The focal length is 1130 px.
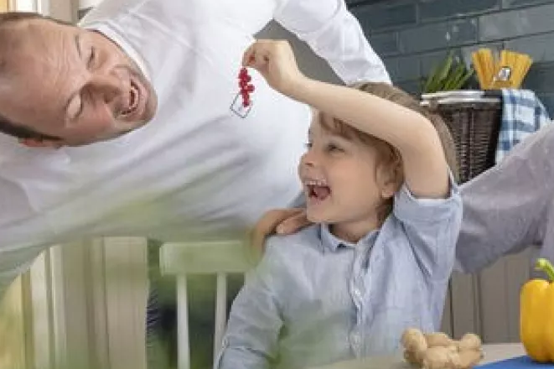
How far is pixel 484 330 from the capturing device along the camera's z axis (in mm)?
3102

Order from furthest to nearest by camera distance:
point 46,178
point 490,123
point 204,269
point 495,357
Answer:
point 490,123, point 46,178, point 495,357, point 204,269

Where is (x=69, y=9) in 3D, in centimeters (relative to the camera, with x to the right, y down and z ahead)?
(-83, -71, 464)

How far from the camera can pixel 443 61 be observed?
374 centimetres

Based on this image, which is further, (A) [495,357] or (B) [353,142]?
(B) [353,142]

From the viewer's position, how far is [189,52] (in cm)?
255

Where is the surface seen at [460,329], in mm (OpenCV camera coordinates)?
(521, 411, 3200)

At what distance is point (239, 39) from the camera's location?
103 inches

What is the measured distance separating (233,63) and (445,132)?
0.64 m

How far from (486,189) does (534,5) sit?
5.10 ft

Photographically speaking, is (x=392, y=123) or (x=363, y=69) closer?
(x=392, y=123)

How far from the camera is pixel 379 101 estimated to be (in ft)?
5.94

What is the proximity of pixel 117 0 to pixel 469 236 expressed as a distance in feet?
3.55

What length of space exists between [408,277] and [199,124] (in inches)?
29.9

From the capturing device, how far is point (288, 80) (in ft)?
6.02

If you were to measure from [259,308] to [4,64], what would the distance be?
0.66 m

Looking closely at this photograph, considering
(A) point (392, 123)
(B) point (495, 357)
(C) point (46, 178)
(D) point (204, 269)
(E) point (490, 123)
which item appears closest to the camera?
(D) point (204, 269)

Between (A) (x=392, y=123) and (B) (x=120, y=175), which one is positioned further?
(B) (x=120, y=175)

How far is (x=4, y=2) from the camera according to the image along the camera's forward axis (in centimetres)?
569

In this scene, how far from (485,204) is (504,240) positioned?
0.27 feet

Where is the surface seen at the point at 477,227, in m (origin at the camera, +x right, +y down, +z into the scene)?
(0.36, 0.08, 2.04)

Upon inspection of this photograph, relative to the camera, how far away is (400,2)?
3898 millimetres

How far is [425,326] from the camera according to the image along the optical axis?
1.91m
